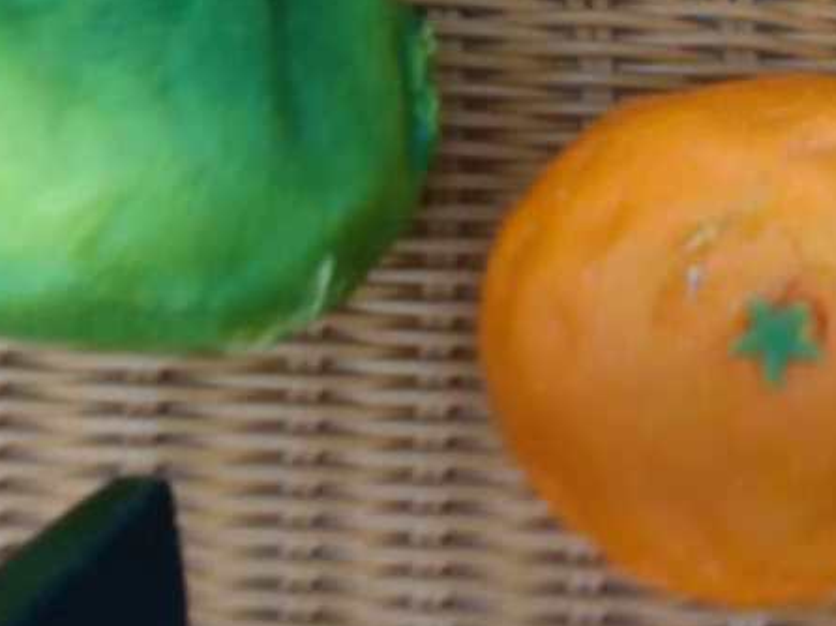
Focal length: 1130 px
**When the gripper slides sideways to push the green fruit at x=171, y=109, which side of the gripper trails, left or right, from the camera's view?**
right

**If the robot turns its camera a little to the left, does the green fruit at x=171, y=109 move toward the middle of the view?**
yes

